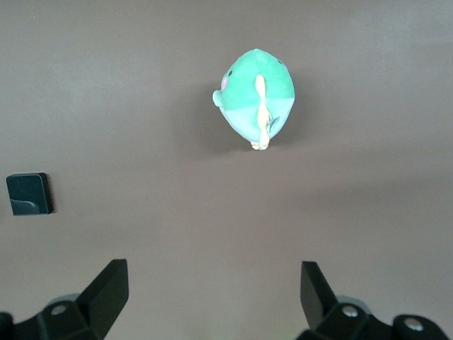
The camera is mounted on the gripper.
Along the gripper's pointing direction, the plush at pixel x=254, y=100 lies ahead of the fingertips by 23.5 centimeters.
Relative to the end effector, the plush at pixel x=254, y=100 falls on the right.
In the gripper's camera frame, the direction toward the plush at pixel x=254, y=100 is up.
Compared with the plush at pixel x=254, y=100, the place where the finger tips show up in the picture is lower.
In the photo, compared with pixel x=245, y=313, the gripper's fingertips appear higher.
